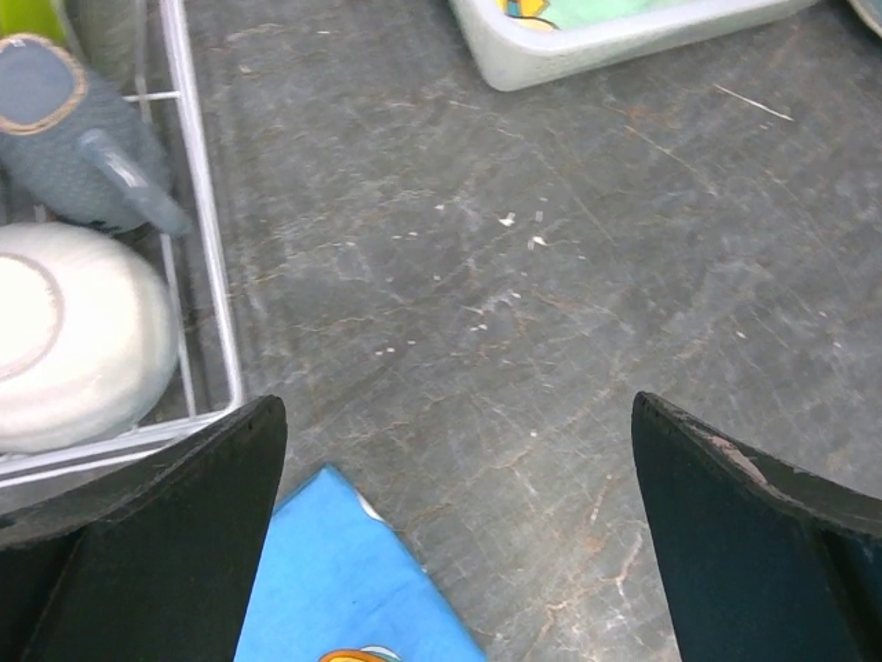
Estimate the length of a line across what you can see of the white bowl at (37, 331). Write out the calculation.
Actual size ≈ 10.4 cm
Opposite edges: (24, 223), (49, 449)
Size in the image = √((49 - 24)² + (449 - 223)²) = 227 px
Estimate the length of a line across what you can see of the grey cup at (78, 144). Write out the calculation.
Actual size ≈ 6.3 cm
Opposite edges: (31, 195), (123, 98)
Size in the image = √((123 - 31)² + (195 - 98)²) = 134 px
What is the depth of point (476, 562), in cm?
35.3
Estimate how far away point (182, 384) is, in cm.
33.8
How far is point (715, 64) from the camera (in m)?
0.46
